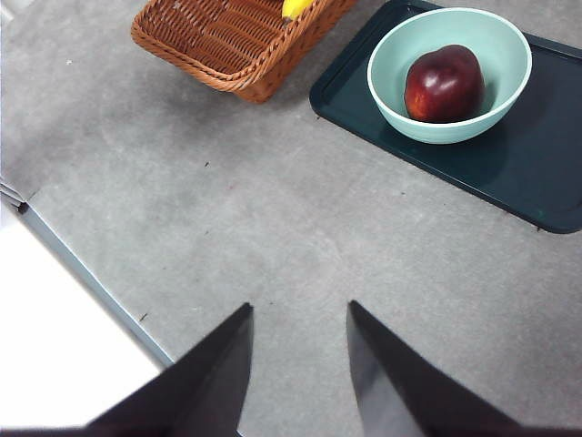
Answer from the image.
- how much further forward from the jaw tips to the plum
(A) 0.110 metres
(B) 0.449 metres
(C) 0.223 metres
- C
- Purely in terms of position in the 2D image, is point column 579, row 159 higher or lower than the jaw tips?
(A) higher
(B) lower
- A
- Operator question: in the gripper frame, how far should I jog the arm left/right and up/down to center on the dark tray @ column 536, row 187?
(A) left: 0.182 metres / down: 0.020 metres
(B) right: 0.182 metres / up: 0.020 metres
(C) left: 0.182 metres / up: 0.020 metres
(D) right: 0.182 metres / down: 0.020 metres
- D
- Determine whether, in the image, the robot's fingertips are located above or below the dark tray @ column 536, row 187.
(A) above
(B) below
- B
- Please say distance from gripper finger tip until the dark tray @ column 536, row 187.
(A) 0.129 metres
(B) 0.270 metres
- B
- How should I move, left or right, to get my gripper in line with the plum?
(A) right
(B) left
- A
